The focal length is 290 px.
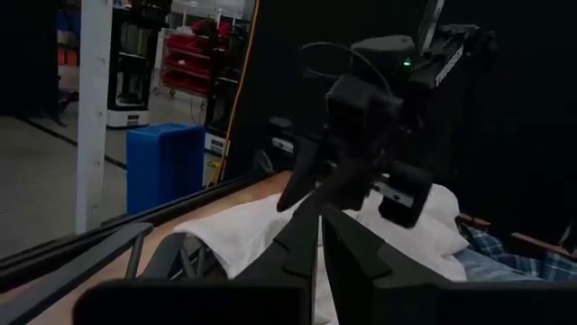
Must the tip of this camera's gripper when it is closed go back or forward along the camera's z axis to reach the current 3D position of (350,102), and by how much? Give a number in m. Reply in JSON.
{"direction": "forward", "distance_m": 0.169}

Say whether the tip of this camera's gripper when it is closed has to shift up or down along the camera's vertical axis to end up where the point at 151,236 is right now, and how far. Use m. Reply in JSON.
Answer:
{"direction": "down", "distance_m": 0.080}

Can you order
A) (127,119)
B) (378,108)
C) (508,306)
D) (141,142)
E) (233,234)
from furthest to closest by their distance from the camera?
(127,119)
(141,142)
(233,234)
(378,108)
(508,306)

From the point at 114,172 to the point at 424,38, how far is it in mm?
2202

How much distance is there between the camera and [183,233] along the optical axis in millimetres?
356

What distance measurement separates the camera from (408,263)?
63 millimetres

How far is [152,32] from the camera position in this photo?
3256mm

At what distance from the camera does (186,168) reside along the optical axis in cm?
168.5

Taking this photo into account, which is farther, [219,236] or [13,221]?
[13,221]

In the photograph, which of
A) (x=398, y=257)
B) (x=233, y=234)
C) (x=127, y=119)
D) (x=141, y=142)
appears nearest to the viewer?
(x=398, y=257)

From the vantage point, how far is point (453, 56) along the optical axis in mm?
450

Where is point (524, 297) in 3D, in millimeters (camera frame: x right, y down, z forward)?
(28, 16, 34)

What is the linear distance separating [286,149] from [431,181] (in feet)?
0.528

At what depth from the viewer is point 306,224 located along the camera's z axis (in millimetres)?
85

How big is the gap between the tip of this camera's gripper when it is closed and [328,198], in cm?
17.2

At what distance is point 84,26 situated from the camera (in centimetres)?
39.8

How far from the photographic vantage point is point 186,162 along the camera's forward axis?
5.493 feet

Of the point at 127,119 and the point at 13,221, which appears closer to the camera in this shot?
the point at 13,221

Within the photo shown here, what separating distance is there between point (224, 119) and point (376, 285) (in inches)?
128.04

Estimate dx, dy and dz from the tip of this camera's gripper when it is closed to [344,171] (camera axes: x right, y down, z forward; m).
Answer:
(0.043, -0.014, 0.179)

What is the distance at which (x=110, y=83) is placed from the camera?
3.070 m

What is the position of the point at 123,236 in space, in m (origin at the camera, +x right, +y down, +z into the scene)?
(-0.187, 0.079, 0.323)

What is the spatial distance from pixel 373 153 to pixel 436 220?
20.4 centimetres

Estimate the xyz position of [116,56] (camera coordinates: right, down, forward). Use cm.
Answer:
(-181.6, -113.8, 301.4)

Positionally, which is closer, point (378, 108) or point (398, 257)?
point (398, 257)

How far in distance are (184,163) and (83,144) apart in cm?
124.9

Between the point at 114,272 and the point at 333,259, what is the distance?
1.129 ft
